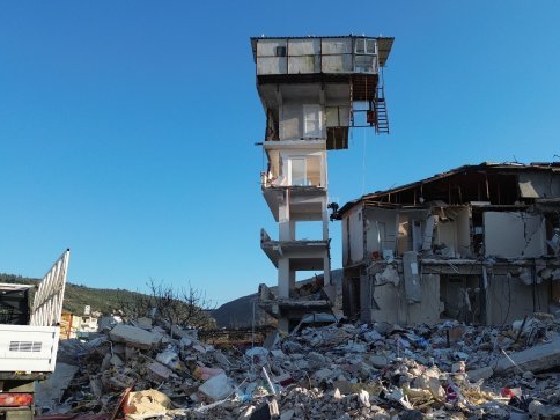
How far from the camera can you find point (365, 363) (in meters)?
13.9

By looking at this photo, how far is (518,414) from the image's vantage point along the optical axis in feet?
25.2

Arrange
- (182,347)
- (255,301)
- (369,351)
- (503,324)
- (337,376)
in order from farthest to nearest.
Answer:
(255,301) → (503,324) → (369,351) → (182,347) → (337,376)

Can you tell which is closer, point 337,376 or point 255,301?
point 337,376

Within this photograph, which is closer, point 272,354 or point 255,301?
point 272,354

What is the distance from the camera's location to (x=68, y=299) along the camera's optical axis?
49.2m

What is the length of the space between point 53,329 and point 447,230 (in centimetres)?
2424

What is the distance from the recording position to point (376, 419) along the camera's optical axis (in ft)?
23.5

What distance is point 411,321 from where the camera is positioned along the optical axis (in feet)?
84.3

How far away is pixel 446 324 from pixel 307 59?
65.7ft

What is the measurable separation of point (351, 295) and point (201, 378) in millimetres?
19526

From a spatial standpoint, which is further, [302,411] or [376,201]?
[376,201]

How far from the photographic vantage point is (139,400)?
1135 centimetres

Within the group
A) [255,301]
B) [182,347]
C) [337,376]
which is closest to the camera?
[337,376]

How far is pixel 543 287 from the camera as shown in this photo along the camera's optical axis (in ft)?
88.3

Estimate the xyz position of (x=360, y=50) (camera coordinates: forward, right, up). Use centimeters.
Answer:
(3729, 518, 1028)

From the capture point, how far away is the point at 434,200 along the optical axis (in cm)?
2939

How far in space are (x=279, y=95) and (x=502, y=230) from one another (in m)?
16.6

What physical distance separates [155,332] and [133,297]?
40103 mm

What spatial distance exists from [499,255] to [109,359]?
65.4 ft

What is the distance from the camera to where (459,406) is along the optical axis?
8.01 metres

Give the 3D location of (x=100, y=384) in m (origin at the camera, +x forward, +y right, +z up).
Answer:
(12.85, -3.85, -3.74)

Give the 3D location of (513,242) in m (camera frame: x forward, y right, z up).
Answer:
(27.76, 11.16, -1.55)
